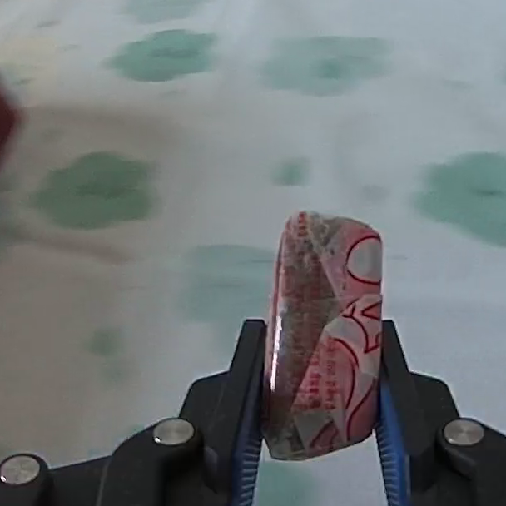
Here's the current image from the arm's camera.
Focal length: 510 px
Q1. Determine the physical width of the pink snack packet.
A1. 2.2 cm

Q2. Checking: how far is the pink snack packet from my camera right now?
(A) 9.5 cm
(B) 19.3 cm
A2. A

